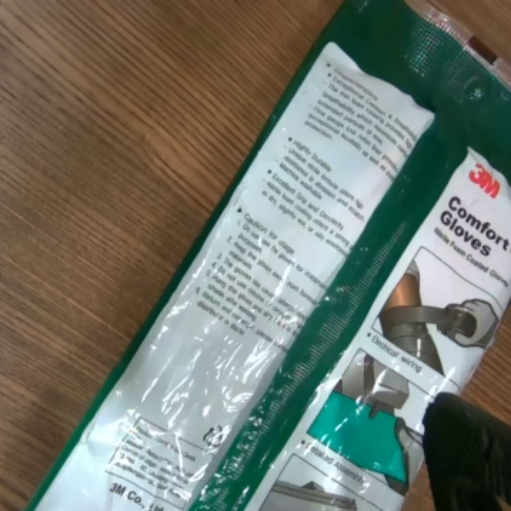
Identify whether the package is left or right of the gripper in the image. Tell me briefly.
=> Right.
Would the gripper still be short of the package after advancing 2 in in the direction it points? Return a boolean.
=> true
